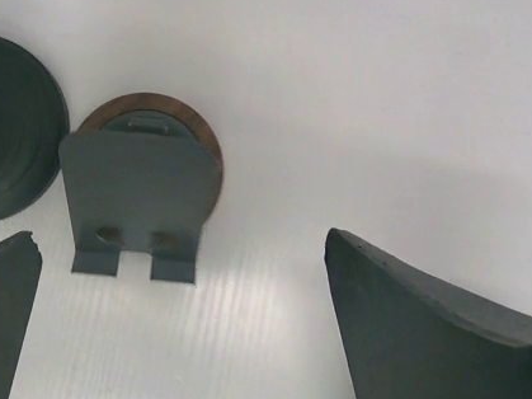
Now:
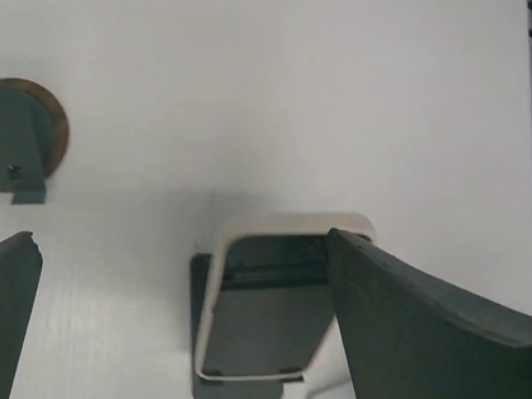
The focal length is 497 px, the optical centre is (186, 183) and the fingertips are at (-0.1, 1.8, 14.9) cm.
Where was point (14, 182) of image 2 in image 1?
[157, 247]
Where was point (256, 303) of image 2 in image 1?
out of view
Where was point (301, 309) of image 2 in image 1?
out of view
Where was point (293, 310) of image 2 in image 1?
out of view
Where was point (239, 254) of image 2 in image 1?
out of view
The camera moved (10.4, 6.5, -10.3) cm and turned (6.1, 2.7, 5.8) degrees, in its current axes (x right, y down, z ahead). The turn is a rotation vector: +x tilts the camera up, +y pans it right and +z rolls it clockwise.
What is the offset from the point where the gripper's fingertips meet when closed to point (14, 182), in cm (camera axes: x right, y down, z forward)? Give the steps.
In image 1: (157, 247)
Lens distortion: small
Without the rotation = (157, 247) rotated by (-6.1, -2.7, -5.8) degrees = (142, 306)
Shift in x = 142 - 14 = 128 px
Pixels from centre = 142 - 186 = -44 px
Depth = (focal length * move right - pixels from centre * move ahead) / shift = (497 * 10.4 - (-44) * (-10.3)) / 128 = (5168.8 - 453.2) / 128 = 4715.6 / 128 = 36.8 cm
Right of the camera = (x - centre x) * depth / focal length = (14 - 186) * 36.8 / 497 = -12.7 cm
Down from the camera = (y - centre y) * depth / focal length = (182 - 183) * 36.8 / 497 = -0.1 cm
From the fingertips = (right, down, depth) - fingertips = (-12.7, -0.1, 36.8) - (-0.1, 1.8, 14.9) = (-12.6, -1.9, 21.9) cm
Between the fingers? no
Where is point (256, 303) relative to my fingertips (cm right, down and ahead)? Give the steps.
In image 1: out of view, so can't triangulate
Depth by eye: about 25.6 cm
Right of the camera = (x - centre x) * depth / focal length = (256 - 186) * 25.6 / 497 = 3.6 cm
Down from the camera = (y - centre y) * depth / focal length = (303 - 183) * 25.6 / 497 = 6.2 cm
From the fingertips = (right, down, depth) - fingertips = (3.6, 6.2, 25.6) - (-0.1, 1.8, 14.9) = (3.7, 4.4, 10.7) cm
Between the fingers? no
